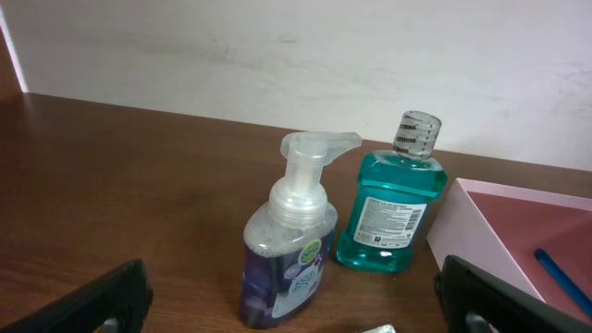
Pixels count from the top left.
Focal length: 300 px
Is the gripper's aim off the teal mouthwash bottle at pixel <401, 177> by no more than 2 inches?
no

What's the depth of the teal mouthwash bottle at pixel <401, 177> in this frame? Answer in inches.
around 10.1 inches

Need the left-right offset of the soap bottle at pixel <289, 234> wrt the fingertips. Answer in inches.
0.2 inches to the left

How far to go forward till I'm level with the soap bottle at pixel <289, 234>? Answer in inches.
around 3.7 inches

